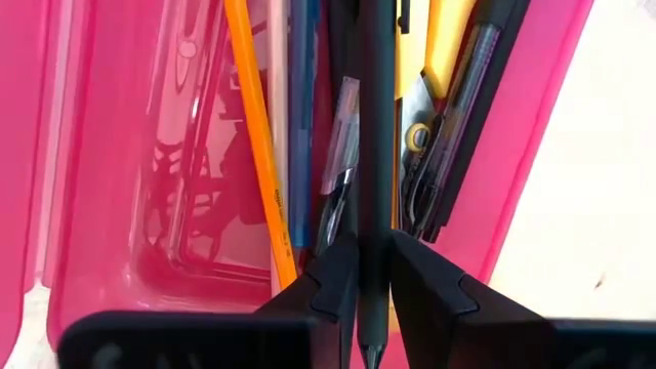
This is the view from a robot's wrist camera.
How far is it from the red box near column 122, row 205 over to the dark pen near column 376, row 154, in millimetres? Around 99 mm, point to point.
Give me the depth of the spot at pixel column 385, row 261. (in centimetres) Roughly 9.2 cm from the viewpoint.
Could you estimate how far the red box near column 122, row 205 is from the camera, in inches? I'd estimate 4.9 in.
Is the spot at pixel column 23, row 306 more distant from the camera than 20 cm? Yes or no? no
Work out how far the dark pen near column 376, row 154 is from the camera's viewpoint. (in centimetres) The dark pen near column 376, row 154 sits about 8.8 cm away.
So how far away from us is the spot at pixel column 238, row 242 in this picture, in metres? Roughly 0.137 m.
